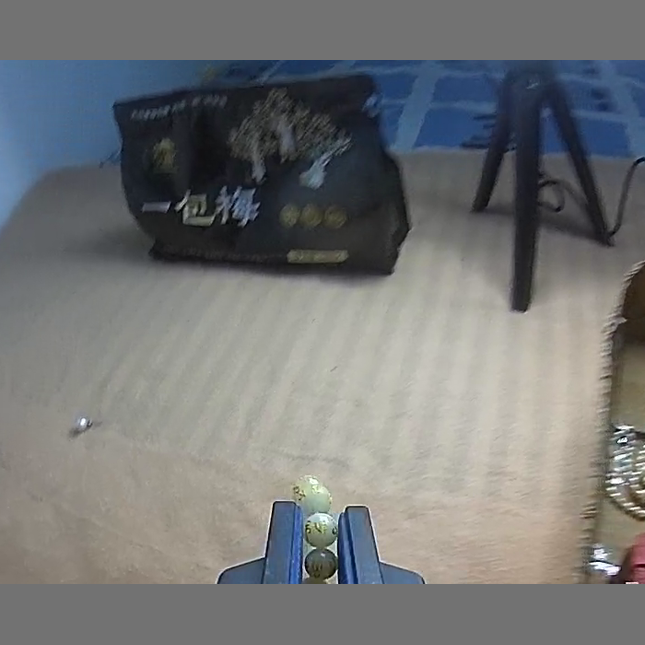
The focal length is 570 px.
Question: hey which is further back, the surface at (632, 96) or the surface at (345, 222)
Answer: surface at (632, 96)

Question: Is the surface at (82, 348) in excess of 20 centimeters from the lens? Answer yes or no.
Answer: Yes.

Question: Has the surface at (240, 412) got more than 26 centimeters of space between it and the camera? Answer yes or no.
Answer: Yes.

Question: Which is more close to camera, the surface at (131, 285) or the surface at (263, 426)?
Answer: surface at (263, 426)

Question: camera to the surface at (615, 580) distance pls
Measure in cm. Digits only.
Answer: 20.4

